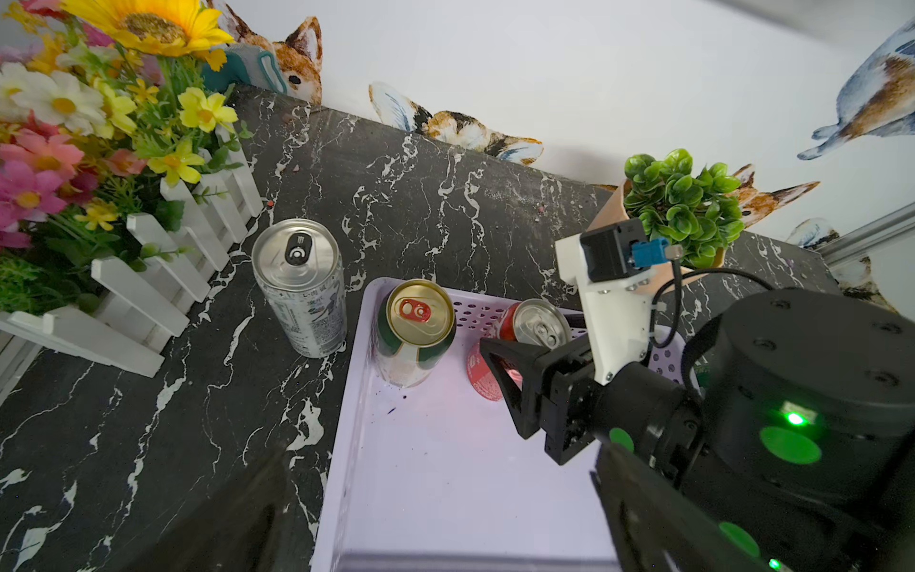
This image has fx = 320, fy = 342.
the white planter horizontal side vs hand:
Left.
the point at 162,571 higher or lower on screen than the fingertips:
Lower.
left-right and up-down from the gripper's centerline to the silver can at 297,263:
10.1 cm left, then 0.0 cm up.
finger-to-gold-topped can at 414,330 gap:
15.2 cm.
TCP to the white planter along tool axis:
13.5 cm.
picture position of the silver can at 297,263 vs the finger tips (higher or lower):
Higher.
